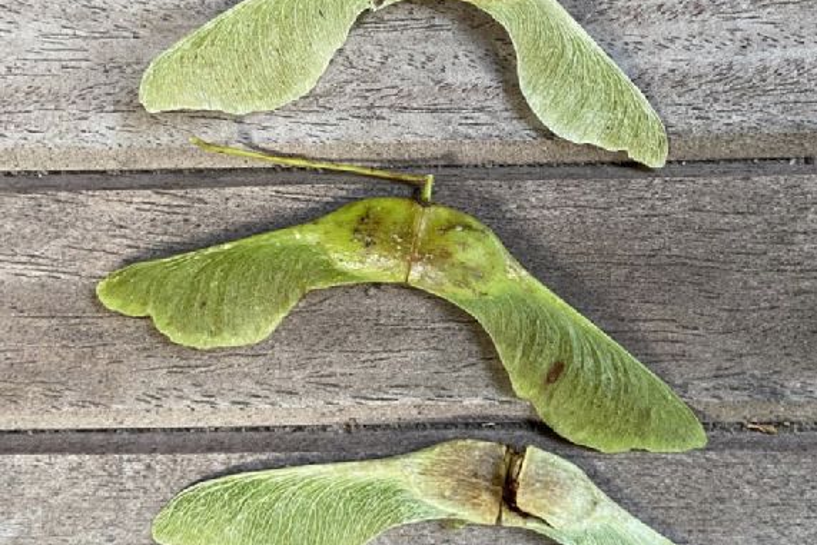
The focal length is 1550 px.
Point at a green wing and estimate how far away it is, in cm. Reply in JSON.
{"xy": [325, 511], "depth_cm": 20.0}
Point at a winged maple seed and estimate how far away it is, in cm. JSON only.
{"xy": [514, 492], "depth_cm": 19.7}
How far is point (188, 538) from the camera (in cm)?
20.2
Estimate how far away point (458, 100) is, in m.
0.210
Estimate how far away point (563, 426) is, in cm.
20.0
